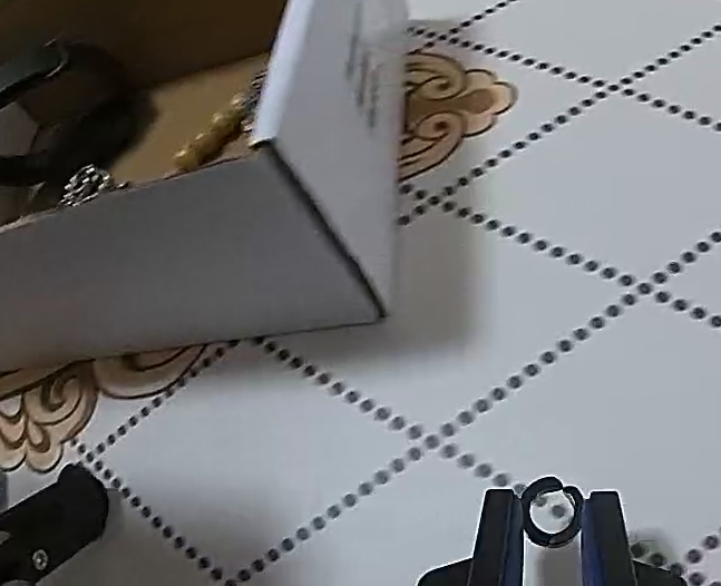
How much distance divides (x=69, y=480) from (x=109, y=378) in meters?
0.038

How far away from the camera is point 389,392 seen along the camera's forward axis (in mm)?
164

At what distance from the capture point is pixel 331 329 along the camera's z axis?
17.8cm

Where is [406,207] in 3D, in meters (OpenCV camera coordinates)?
(0.012, -0.023, 0.188)

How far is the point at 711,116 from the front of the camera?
0.552 ft

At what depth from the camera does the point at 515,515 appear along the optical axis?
0.345 feet

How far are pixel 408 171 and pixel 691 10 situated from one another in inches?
4.15

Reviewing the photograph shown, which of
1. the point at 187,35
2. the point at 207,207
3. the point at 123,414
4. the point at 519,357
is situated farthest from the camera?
the point at 187,35

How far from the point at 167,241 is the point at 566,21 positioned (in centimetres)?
14.2

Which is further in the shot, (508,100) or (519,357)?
(508,100)

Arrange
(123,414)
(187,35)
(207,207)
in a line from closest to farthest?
(207,207), (123,414), (187,35)

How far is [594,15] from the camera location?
200 mm

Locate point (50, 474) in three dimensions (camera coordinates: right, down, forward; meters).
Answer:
(-0.099, 0.052, 0.193)

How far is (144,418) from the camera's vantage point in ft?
0.616

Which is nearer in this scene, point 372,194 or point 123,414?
point 372,194

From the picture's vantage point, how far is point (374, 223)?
16.6 cm

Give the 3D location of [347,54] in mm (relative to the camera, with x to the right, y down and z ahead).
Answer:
(-5, -54, 151)

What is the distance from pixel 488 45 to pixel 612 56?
0.131 feet

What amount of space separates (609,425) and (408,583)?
2.25 inches

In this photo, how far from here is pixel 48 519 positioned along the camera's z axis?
152mm

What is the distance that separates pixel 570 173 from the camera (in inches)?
6.89

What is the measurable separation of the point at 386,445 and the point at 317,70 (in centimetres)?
8.5

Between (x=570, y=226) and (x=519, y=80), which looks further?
(x=519, y=80)
